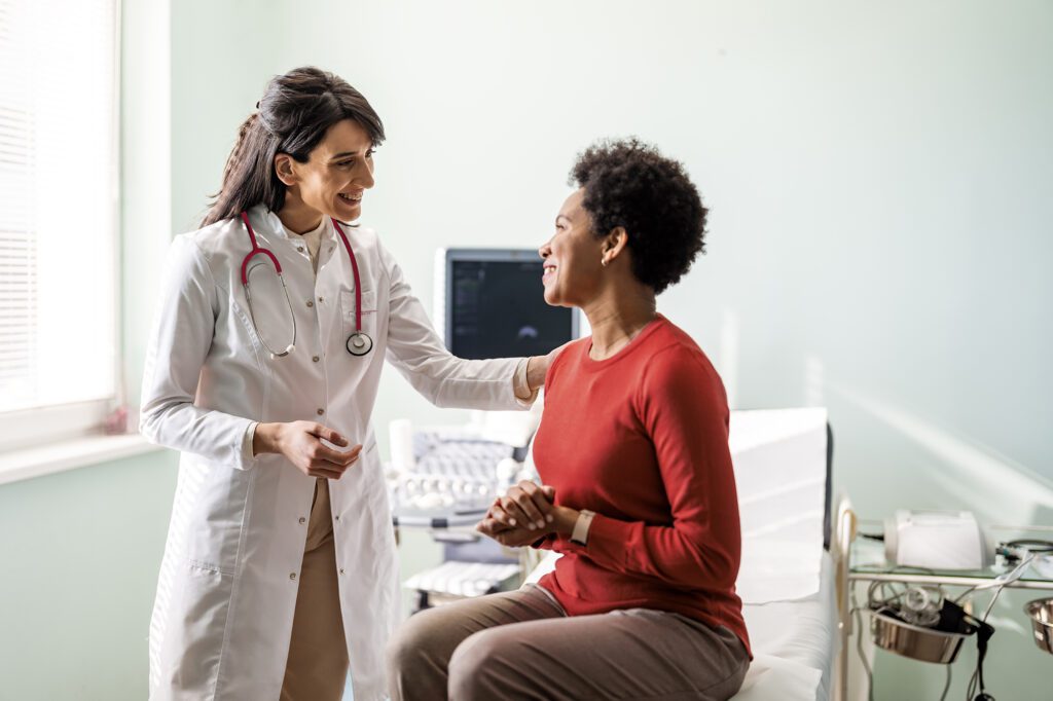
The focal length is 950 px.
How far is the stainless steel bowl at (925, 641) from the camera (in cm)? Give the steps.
Endpoints: (871, 627), (959, 651)
True size ≈ 20.8 cm
Size in the image = √((959 − 871)² + (651 − 627)²) = 91 px
Distance from the camera = focal length × true size / size in the image = 950 × 20.8 / 91 = 217.1 cm
